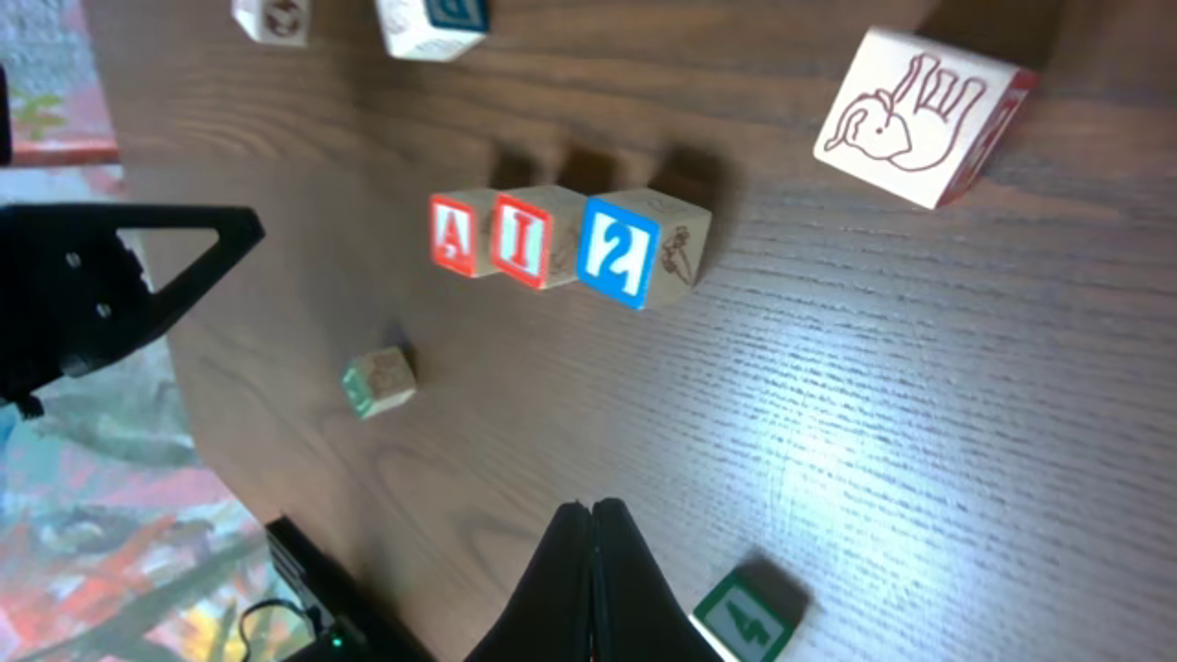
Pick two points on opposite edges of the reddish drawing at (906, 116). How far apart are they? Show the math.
Real size ≈ 2.0 cm
Edges: (868, 94), (953, 143)
Apparent size = √((953 − 868)² + (143 − 94)²) = 98 px
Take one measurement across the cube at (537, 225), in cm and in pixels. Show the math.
Real size ≈ 3.8 cm
Edges: (529, 286), (543, 186)
Apparent size = √((543 − 529)² + (286 − 186)²) = 101 px
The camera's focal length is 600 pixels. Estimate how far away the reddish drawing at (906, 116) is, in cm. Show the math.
Depth = focal length × real size ÷ apparent size = 600 × 2.0 ÷ 98 = 12.2 cm
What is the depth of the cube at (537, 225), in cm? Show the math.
Depth = focal length × real size ÷ apparent size = 600 × 3.8 ÷ 101 = 22.6 cm
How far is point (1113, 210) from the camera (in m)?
0.129
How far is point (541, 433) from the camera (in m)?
0.292
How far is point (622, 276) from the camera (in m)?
0.191
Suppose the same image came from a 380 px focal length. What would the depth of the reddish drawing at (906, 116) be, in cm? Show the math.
Depth = focal length × real size ÷ apparent size = 380 × 2.0 ÷ 98 = 7.8 cm
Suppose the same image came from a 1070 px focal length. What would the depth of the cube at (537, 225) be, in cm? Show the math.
Depth = focal length × real size ÷ apparent size = 1070 × 3.8 ÷ 101 = 40.3 cm
